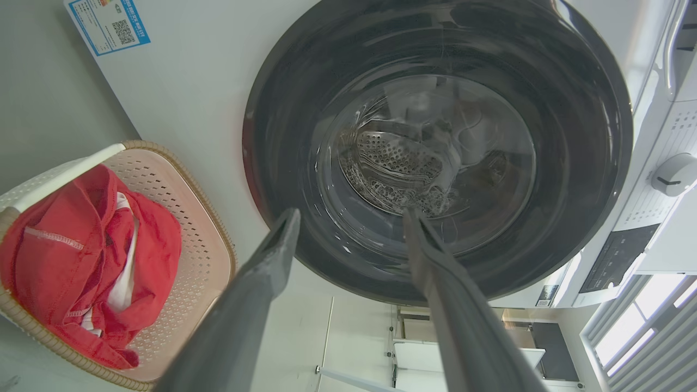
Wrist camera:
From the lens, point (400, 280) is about 18.9 inches away.
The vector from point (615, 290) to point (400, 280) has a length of 14.5 inches.
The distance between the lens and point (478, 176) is 14.7 inches.
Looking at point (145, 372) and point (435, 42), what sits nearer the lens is point (435, 42).
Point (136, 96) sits 15.4 inches from the camera.
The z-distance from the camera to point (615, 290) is 17.2 inches.
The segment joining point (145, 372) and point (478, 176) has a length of 21.1 inches.
